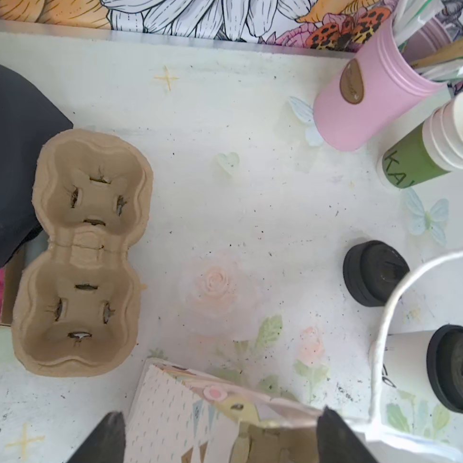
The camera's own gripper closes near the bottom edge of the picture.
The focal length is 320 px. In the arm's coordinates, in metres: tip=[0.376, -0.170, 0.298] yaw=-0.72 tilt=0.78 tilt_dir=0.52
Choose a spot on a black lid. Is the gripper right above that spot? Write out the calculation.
Black lid: at (461, 356)
Going straight down, the gripper lands at: (139, 368)
Gap right in the picture ≈ 0.331 m
Gap up in the picture ≈ 0.008 m
Picture right, in the arm's axes = (cos(yaw), sin(yaw)) = (cos(-0.72), sin(-0.72)) = (0.752, -0.659)
Picture up, in the arm's axes = (-sin(yaw), cos(yaw)) = (0.659, 0.752)
Move = gap right × picture right + gap up × picture up = 0.331 × (0.752, -0.659) + 0.008 × (0.659, 0.752) = (0.254, -0.212) m
Goal = tip + move = (0.376, -0.170) + (0.254, -0.212) = (0.630, -0.382) m
Distance to move = √(0.254² + (-0.212)²) = 0.331 m
Lined up (within 0.02 m)? 0.331 ≥ 0.02, so no
